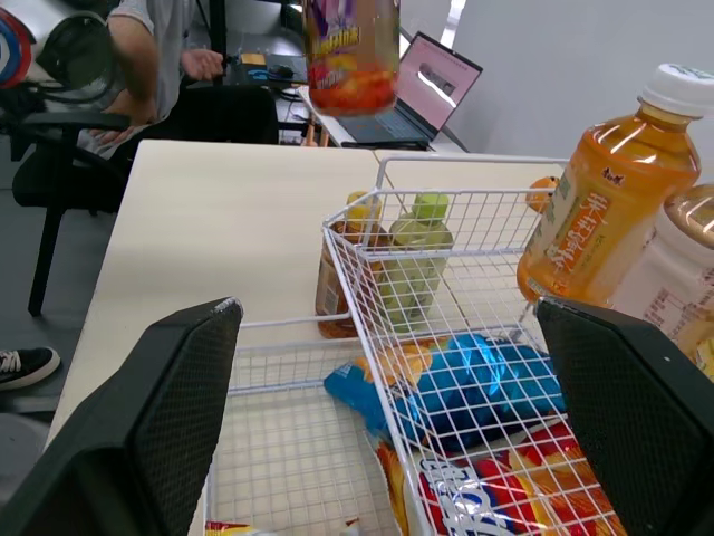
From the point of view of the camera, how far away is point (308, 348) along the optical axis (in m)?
0.412

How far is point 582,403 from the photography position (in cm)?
8.4

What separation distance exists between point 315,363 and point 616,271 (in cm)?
25.7

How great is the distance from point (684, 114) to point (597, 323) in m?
0.186

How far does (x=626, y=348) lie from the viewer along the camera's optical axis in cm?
7.1

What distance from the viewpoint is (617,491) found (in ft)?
0.244

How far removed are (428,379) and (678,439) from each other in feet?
0.768

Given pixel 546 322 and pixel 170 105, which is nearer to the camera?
pixel 546 322

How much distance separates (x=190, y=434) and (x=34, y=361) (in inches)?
48.09

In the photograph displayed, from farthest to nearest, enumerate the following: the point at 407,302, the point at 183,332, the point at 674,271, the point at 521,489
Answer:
the point at 407,302 > the point at 521,489 > the point at 674,271 > the point at 183,332

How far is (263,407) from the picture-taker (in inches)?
14.32

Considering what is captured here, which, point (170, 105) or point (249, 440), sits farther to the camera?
point (170, 105)

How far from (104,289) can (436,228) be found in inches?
13.01

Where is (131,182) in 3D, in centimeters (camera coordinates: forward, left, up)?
(58.2, 30.7, 11.7)

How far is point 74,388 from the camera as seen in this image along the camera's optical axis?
348mm

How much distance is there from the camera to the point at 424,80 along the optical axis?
1.191 m

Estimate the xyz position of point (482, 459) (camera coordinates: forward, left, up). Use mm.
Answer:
(273, -77, -119)

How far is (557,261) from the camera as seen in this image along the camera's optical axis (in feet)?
0.851

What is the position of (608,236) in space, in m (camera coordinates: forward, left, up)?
(0.232, -0.133, 0.018)

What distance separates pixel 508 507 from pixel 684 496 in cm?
21.1

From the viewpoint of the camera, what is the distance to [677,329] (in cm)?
18.6

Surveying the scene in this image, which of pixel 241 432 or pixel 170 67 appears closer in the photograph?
pixel 241 432

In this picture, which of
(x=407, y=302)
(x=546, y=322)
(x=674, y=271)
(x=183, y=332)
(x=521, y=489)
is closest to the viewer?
(x=183, y=332)
